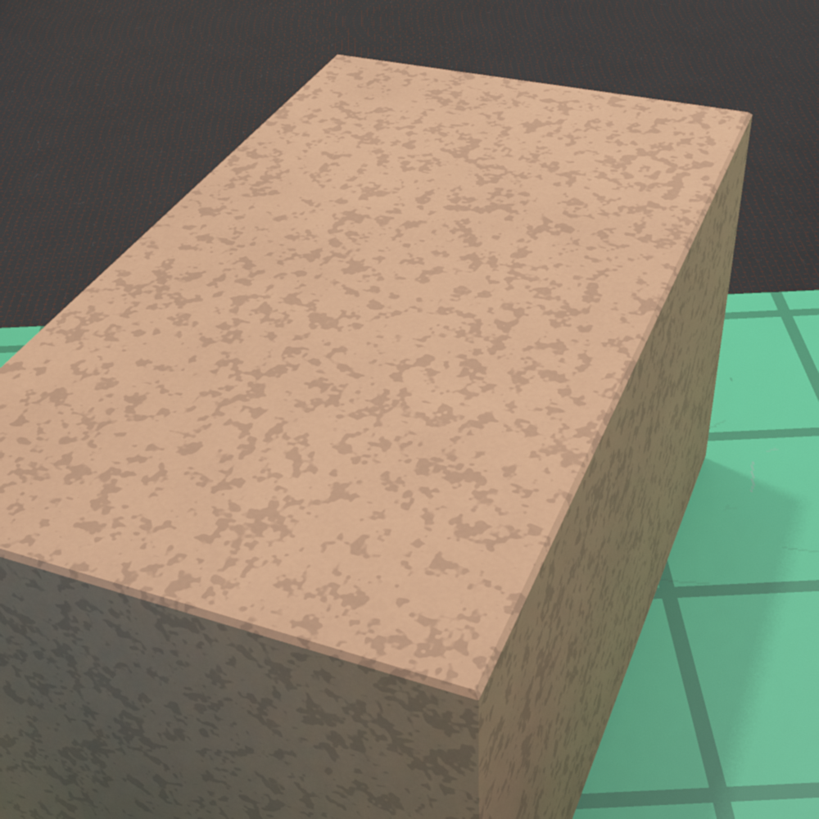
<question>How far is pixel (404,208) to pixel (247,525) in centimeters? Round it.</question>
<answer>9 centimetres</answer>
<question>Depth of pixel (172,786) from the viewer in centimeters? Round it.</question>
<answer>21 centimetres</answer>
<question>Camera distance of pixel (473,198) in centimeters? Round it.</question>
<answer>27 centimetres</answer>
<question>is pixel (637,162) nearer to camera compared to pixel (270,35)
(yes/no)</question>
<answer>Yes</answer>
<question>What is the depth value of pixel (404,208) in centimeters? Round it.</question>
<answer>26 centimetres</answer>
